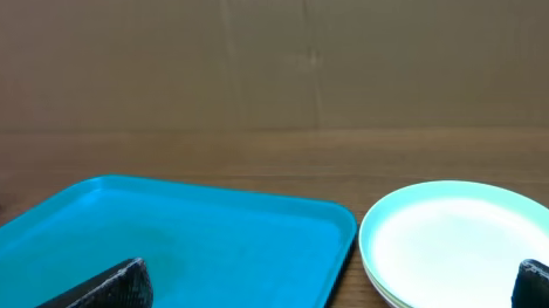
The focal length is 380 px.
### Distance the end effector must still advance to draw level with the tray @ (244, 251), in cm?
About 23.0 centimeters, forward only.

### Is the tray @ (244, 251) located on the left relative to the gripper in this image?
Yes.

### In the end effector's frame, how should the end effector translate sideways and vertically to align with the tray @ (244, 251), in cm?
Move the gripper 8.9 centimeters to the left and 19.0 centimeters down.

